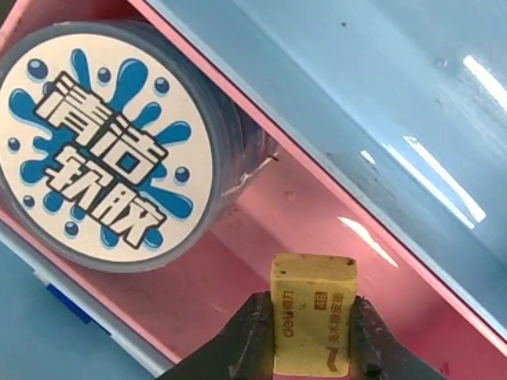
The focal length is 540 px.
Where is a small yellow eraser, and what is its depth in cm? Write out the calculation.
Location: (312, 285)
Edges: (309, 374), (314, 254)
Size in the image = √((314 - 309)² + (374 - 254)²) = 120 px
True size ≈ 3.2 cm
Depth = focal length · true size / size in the image = 540 · 3.2 / 120 = 14.4 cm
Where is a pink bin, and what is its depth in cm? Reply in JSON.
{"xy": [294, 209], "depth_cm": 20.7}
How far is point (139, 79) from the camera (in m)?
0.125
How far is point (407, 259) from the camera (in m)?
0.136
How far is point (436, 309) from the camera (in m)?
0.214
